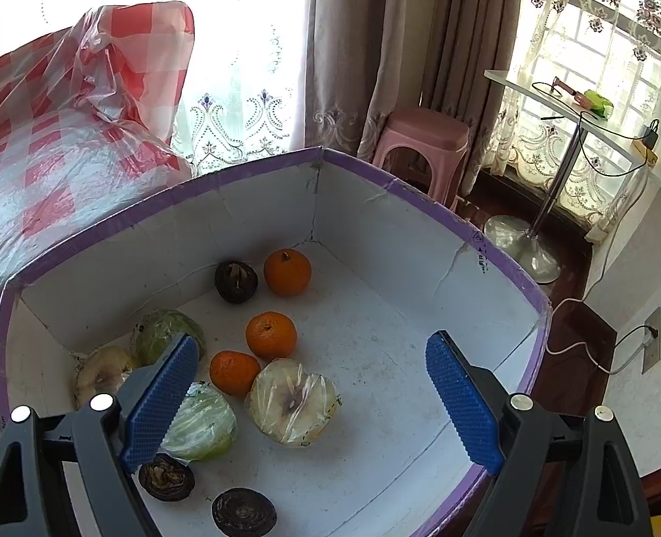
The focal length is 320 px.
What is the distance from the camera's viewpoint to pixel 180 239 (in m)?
0.248

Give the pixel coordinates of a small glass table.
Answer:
(570, 116)

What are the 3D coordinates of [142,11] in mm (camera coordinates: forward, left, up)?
(259, 241, 334)

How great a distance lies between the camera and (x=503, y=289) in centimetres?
21.2

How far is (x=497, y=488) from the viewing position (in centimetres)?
4.4

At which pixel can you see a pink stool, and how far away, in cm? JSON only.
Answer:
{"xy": [425, 142], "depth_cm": 93.9}

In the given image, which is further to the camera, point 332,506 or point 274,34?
point 274,34

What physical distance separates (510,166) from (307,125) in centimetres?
113.8

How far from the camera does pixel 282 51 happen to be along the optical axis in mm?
868

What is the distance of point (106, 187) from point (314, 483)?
0.292 metres

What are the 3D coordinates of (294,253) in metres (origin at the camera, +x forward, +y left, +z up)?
(0.296, 0.033, 0.014)

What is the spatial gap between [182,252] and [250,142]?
0.957 metres

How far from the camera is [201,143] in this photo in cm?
99.1

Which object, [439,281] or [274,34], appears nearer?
[439,281]

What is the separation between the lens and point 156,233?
8.94 inches

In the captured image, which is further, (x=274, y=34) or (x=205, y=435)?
(x=274, y=34)

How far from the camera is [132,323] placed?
252 millimetres

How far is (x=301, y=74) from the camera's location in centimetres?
91.8

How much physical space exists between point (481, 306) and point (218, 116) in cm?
103.3
